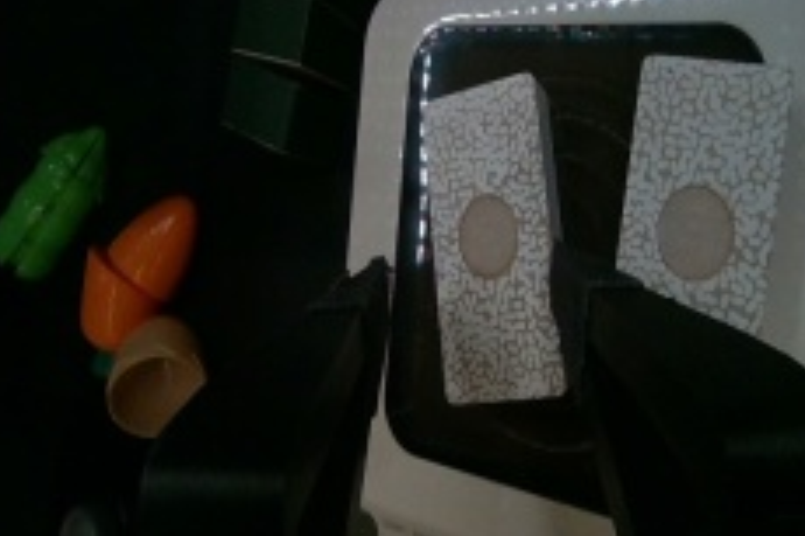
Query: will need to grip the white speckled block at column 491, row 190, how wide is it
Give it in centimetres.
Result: 3.7
